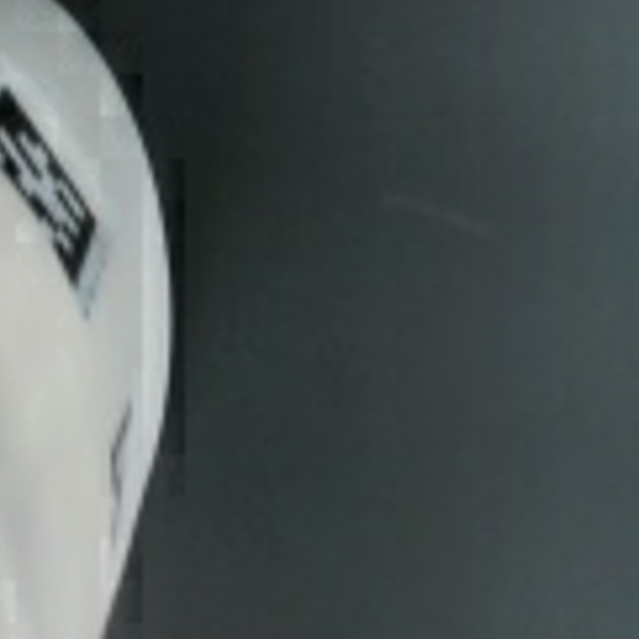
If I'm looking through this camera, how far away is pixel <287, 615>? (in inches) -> approximately 8.0 inches
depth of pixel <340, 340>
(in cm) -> approximately 19.5 centimetres
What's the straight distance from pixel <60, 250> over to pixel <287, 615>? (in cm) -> approximately 9.1 centimetres
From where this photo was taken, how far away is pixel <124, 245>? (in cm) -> approximately 15.8 centimetres
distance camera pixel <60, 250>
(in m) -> approximately 0.133 metres
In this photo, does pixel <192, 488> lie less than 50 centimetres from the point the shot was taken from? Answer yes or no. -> yes
